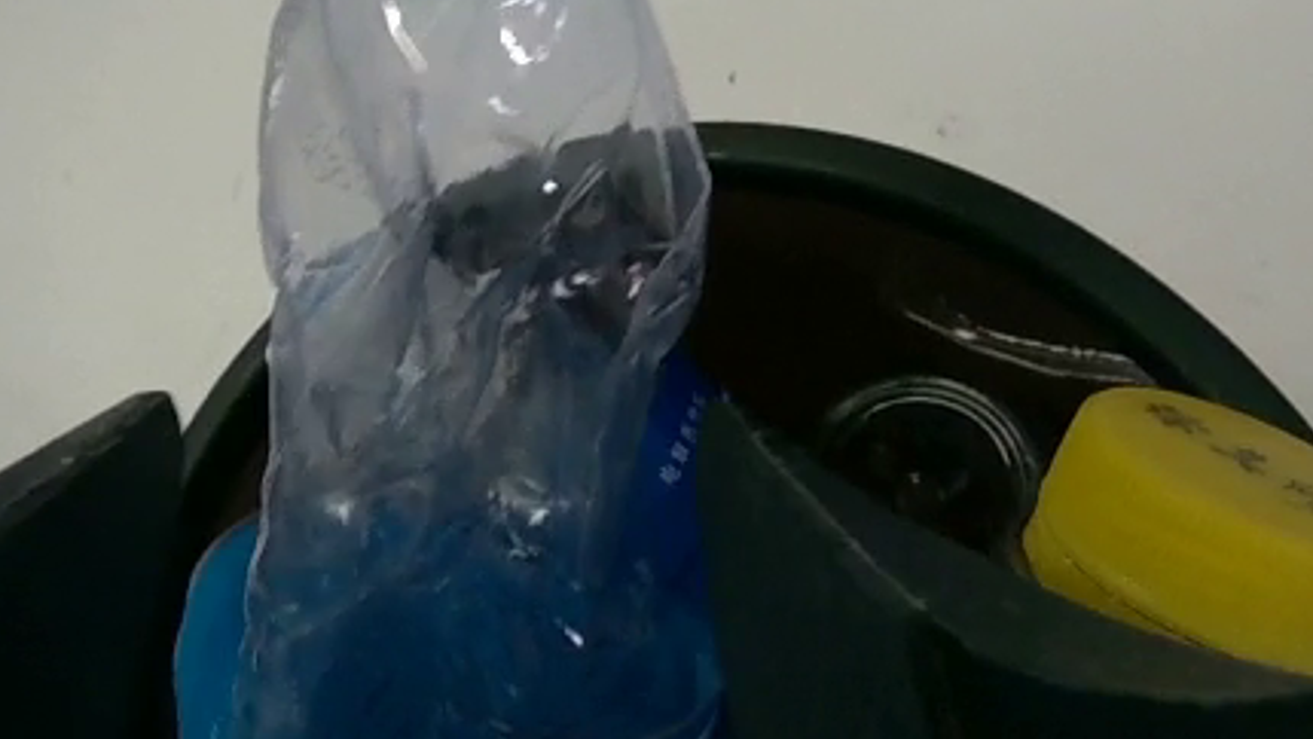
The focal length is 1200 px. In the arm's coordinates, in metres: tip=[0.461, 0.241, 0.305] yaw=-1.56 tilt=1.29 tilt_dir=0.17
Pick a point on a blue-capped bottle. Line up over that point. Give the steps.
Blue-capped bottle: at (468, 404)
Going straight down, the gripper lands at: (432, 425)
Gap right in the picture ≈ 0.012 m
Gap up in the picture ≈ -0.001 m
Picture right, in the arm's axes = (cos(yaw), sin(yaw)) = (cos(-1.56), sin(-1.56)) = (0.011, -1.000)
Picture up, in the arm's axes = (-sin(yaw), cos(yaw)) = (1.000, 0.011)
Move = gap right * picture right + gap up * picture up = 0.012 * (0.011, -1.000) + (-0.001) * (1.000, 0.011) = (-0.001, -0.012) m
Target = tip + move = (0.461, 0.241) + (-0.001, -0.012) = (0.460, 0.229) m
Length of the move = sqrt((-0.001)^2 + (-0.012)^2) = 0.012 m
Already lined up (within 0.02 m)? 0.012 < 0.02, so yes
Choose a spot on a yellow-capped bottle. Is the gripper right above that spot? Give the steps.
Yellow-capped bottle: at (1216, 526)
Going straight down, the gripper lands at: (432, 425)
Gap right in the picture ≈ 0.082 m
Gap up in the picture ≈ -0.019 m
Picture right, in the arm's axes = (cos(yaw), sin(yaw)) = (cos(-1.56), sin(-1.56)) = (0.011, -1.000)
Picture up, in the arm's axes = (-sin(yaw), cos(yaw)) = (1.000, 0.011)
Move = gap right * picture right + gap up * picture up = 0.082 * (0.011, -1.000) + (-0.019) * (1.000, 0.011) = (-0.018, -0.082) m
Target = tip + move = (0.461, 0.241) + (-0.018, -0.082) = (0.443, 0.159) m
Length of the move = sqrt((-0.018)^2 + (-0.082)^2) = 0.084 m
Lined up (within 0.02 m)? 0.084 >= 0.02, so no
